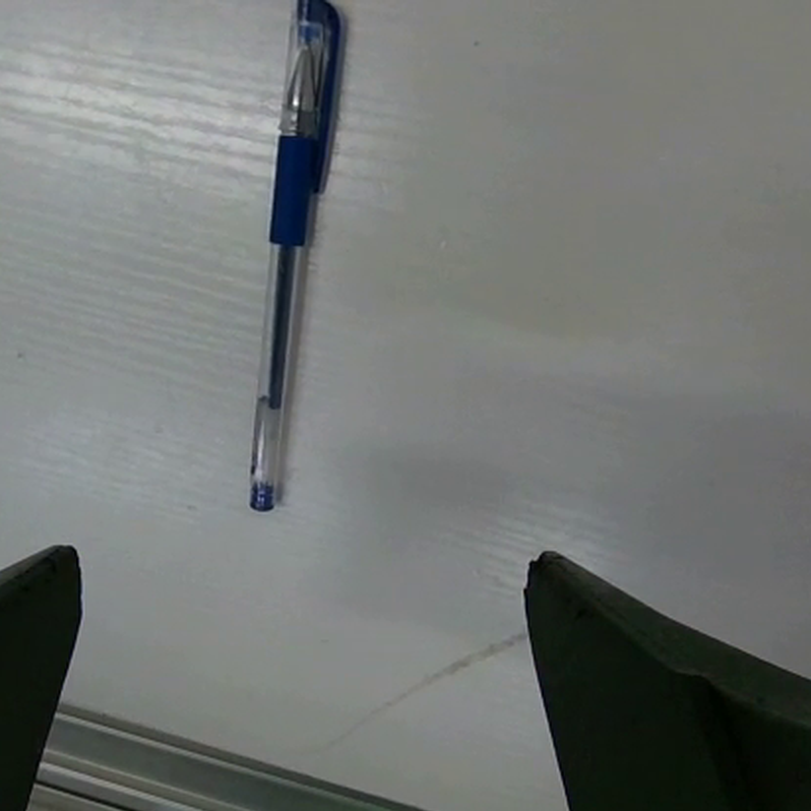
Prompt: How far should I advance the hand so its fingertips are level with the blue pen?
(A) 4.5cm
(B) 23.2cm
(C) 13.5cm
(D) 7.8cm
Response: (C)

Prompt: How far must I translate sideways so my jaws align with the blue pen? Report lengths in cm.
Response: Right by 0.1cm

